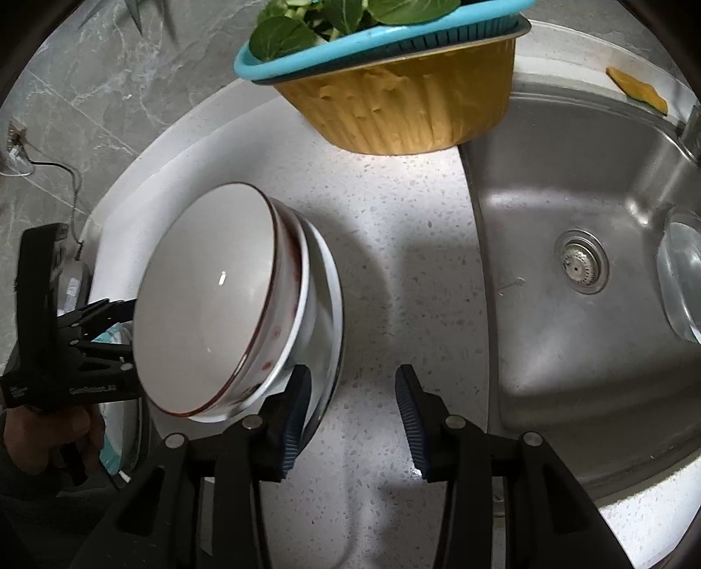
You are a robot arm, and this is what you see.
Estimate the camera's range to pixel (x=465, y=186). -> Looks like 163 mm.
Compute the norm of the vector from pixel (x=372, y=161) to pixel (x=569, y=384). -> About 392 mm.
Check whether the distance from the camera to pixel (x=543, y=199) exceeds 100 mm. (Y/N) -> Y.
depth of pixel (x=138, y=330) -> The camera is 126 mm from pixel (x=138, y=330).
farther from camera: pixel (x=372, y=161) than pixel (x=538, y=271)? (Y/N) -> N.
